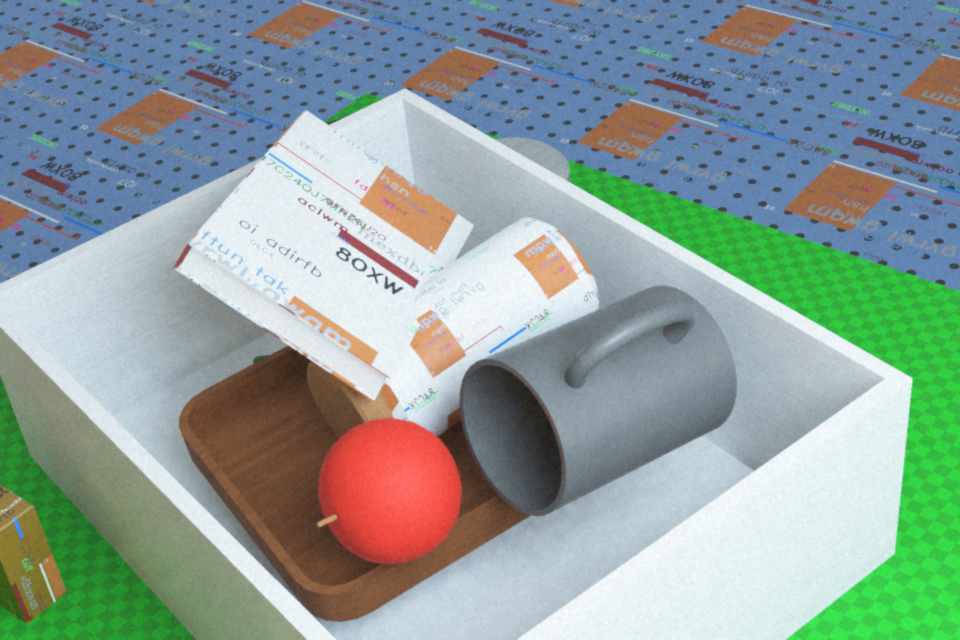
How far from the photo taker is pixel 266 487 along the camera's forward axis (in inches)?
33.28

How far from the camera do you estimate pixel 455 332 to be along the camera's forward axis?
81.5cm

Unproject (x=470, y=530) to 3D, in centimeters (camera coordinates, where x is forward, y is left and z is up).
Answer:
(78.6, 0.5, -10.5)

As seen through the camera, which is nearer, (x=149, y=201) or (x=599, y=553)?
(x=599, y=553)

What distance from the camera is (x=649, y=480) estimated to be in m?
0.870

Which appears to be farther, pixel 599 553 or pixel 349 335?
pixel 599 553

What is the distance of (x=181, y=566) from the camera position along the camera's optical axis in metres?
0.766

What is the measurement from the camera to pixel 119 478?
0.785m

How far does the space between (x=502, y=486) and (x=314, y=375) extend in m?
0.124

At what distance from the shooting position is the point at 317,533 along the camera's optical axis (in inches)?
32.09

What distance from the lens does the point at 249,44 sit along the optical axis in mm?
2943

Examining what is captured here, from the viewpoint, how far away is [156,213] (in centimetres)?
91.3

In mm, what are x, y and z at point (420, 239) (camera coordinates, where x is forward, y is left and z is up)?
(873, 33, 45)

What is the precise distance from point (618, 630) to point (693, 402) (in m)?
0.134

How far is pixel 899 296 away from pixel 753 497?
1.085 feet

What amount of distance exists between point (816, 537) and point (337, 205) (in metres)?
0.307

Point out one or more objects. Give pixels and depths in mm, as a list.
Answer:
- mug (596, 398): 725 mm
- jar (469, 325): 818 mm

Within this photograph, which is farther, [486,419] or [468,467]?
[468,467]
